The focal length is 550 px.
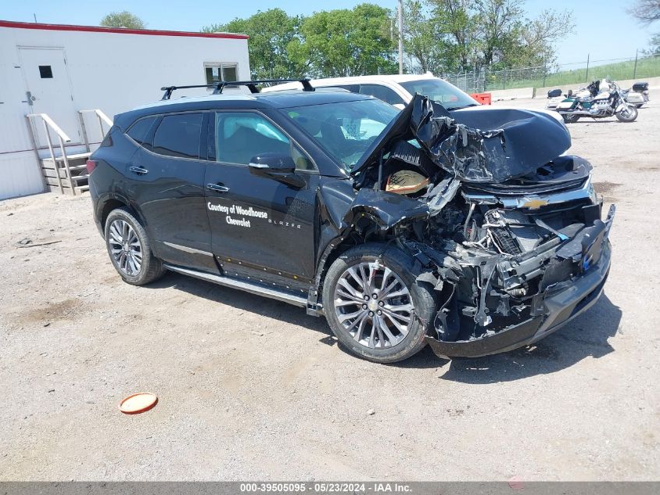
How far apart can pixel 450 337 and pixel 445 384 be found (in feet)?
1.25

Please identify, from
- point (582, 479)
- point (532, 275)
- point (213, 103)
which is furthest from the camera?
point (213, 103)

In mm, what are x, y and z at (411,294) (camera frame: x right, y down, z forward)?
(558, 320, 3780)

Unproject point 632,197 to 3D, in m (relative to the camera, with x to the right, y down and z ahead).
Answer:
(4.39, -0.73, 8.05)

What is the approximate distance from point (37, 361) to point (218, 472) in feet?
7.84

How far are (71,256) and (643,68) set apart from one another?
37231mm

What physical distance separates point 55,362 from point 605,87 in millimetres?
17548

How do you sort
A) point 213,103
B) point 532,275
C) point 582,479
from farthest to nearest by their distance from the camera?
point 213,103 → point 532,275 → point 582,479

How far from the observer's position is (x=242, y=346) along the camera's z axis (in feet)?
15.2

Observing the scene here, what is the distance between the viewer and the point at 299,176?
432 centimetres

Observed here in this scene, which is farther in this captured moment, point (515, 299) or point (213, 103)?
point (213, 103)

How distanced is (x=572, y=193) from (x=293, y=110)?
2308mm

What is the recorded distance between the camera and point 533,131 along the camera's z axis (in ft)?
13.5

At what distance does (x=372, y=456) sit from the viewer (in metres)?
3.18

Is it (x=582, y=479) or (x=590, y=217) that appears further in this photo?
(x=590, y=217)

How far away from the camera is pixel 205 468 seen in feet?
10.4

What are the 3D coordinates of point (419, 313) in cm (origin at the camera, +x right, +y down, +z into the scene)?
(61, 44, 375)

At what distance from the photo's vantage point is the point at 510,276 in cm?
346

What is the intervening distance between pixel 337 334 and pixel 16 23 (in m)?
12.3

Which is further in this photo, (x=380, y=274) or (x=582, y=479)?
(x=380, y=274)

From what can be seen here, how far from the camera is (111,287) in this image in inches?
245

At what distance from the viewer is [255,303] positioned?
547 cm

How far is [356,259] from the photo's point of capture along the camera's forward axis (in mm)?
3983
